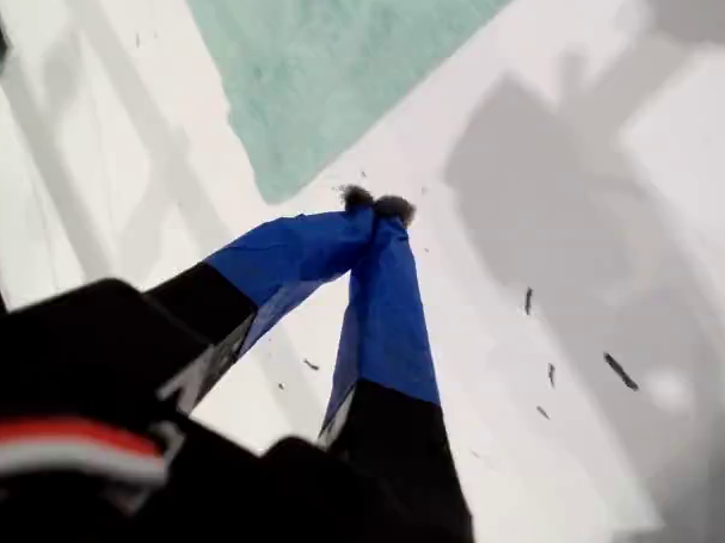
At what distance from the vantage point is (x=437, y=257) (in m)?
0.30

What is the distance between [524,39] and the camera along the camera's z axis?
252 millimetres

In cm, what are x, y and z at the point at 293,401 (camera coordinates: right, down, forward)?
(-4.6, 8.6, 38.8)

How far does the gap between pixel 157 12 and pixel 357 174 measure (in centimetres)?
22.1

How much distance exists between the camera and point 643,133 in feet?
0.75

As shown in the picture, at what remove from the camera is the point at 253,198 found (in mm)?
384

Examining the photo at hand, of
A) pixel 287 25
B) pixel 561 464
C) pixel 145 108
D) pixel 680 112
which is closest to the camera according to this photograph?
pixel 680 112

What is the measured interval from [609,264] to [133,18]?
391 mm

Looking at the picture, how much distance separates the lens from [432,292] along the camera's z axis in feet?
0.99

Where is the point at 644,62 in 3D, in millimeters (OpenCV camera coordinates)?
(107, -79, 224)

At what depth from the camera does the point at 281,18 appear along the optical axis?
343 millimetres

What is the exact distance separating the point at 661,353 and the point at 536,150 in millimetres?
98

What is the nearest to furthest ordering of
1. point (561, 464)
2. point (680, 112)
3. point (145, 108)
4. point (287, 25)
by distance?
point (680, 112) < point (561, 464) < point (287, 25) < point (145, 108)

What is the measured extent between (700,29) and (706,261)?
0.275 feet

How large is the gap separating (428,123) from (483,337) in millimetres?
109

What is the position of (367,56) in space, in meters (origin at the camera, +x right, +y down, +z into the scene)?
(0.002, -0.113, 0.306)

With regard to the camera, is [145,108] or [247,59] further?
[145,108]

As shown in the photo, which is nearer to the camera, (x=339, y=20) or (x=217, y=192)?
(x=339, y=20)

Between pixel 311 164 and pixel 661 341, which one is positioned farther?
pixel 311 164

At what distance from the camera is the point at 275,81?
0.35 meters

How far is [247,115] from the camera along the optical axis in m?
0.38

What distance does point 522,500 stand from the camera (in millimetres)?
286

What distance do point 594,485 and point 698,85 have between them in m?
0.17
